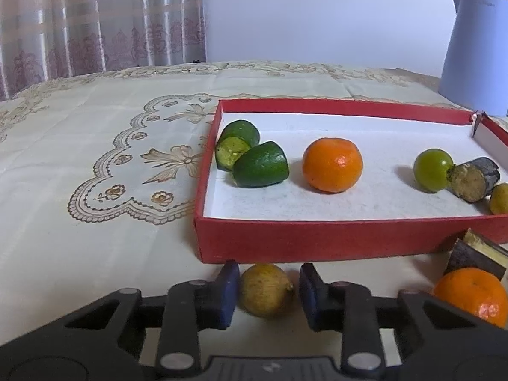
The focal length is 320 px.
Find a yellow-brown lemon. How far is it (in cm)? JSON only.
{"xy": [265, 290], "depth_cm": 13.8}
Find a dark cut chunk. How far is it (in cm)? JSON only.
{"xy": [475, 178], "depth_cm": 22.1}
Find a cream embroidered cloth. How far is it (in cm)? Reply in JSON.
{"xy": [45, 187], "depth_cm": 23.2}
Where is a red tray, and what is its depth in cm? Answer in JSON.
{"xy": [323, 240], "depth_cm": 16.7}
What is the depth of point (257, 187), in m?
0.239
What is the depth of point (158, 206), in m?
0.219
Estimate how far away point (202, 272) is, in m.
0.170
